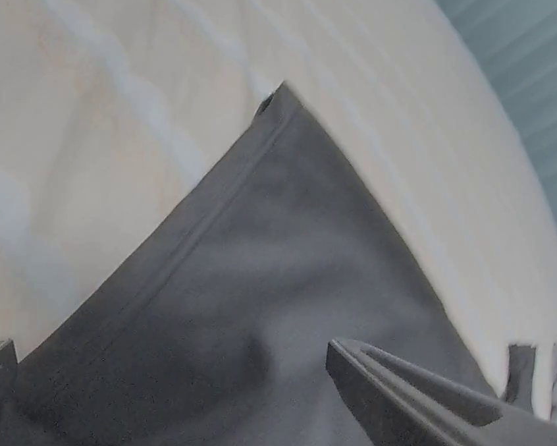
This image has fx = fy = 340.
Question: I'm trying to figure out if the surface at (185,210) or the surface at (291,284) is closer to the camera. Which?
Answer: The surface at (185,210)

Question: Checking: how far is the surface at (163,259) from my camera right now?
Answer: 0.124 m

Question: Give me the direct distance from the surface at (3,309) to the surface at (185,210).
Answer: 0.079 m

